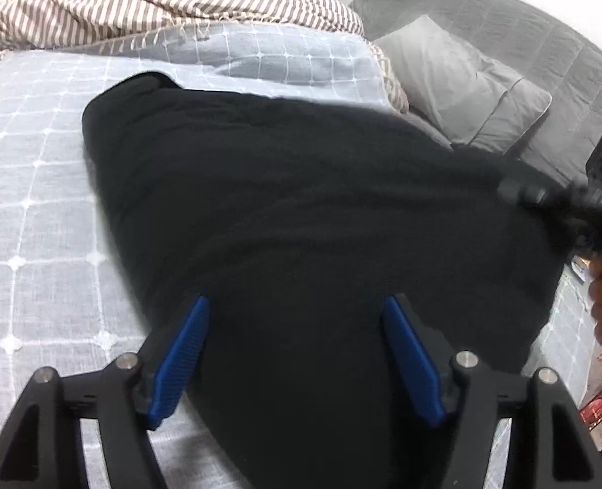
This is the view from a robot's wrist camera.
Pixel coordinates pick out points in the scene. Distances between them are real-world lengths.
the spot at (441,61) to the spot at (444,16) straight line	312 millimetres
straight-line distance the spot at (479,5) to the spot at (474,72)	375 millimetres
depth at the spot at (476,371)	68 millimetres
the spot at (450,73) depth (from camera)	835 millimetres
